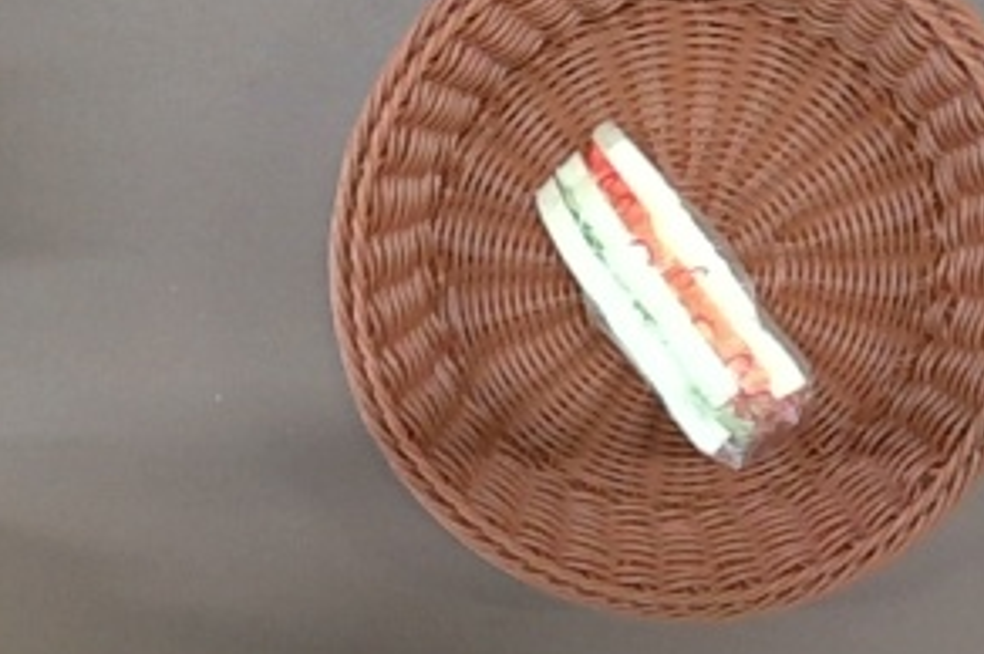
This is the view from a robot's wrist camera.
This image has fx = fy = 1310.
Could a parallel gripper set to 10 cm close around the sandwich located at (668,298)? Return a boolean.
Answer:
true
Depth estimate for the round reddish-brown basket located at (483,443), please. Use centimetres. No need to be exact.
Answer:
Looks like 58 cm.
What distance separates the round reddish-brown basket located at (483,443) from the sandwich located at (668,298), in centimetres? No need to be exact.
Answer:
That's roughly 13 cm.
